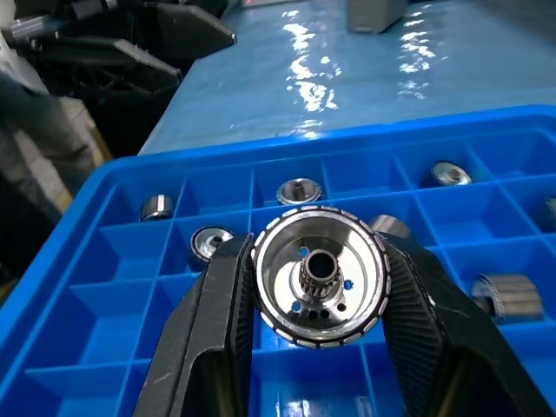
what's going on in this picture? a black two-fingered gripper is holding a round metal part over a blue divided tray with more metal parts in it.
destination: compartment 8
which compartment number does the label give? the label says compartment 8.
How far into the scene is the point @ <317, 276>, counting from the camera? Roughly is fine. 9 centimeters
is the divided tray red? no, it's blue
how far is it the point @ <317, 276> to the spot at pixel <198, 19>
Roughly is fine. 14 centimeters
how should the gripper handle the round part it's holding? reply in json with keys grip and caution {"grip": "hold it by the outer rim from both sides", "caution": "keep it level and don't squeeze harder than needed"}
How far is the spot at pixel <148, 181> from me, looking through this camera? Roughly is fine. 25 centimeters
